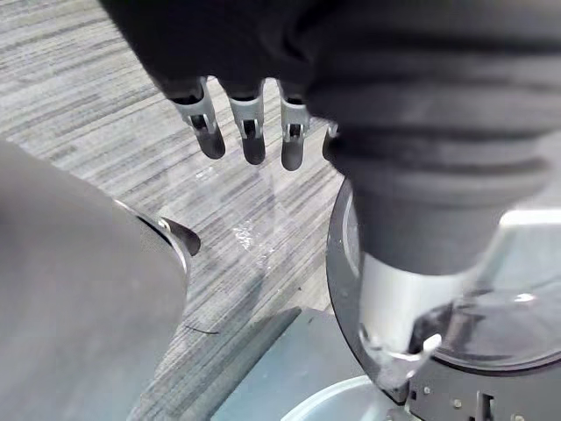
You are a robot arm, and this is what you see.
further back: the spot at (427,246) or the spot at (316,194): the spot at (316,194)
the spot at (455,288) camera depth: 11.1 centimetres
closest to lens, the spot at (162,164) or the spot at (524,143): the spot at (524,143)
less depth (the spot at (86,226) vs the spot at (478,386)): the spot at (86,226)
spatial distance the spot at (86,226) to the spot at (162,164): 46.8 centimetres
